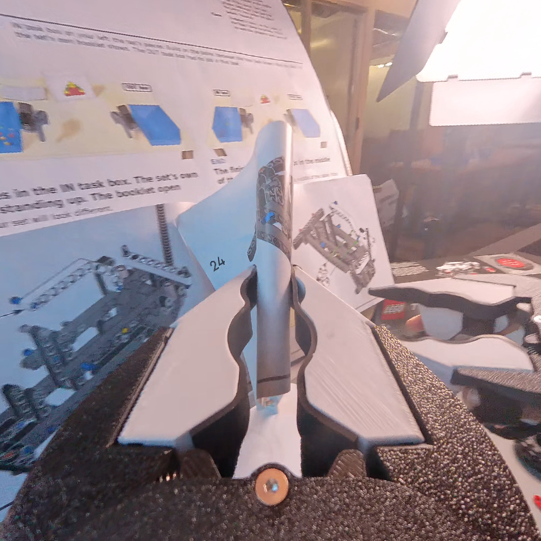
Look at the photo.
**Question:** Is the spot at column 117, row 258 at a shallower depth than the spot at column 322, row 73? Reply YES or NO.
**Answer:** YES.

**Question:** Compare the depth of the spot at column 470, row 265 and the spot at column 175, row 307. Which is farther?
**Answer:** The spot at column 470, row 265.

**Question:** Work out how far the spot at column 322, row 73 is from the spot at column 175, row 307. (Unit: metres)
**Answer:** Approx. 4.861 meters.

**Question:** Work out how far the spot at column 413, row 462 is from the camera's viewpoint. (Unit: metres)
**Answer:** Approx. 0.055 meters.

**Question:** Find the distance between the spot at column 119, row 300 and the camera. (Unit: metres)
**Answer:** Approx. 0.161 meters.

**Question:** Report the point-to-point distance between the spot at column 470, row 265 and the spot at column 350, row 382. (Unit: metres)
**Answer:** Approx. 0.435 meters.

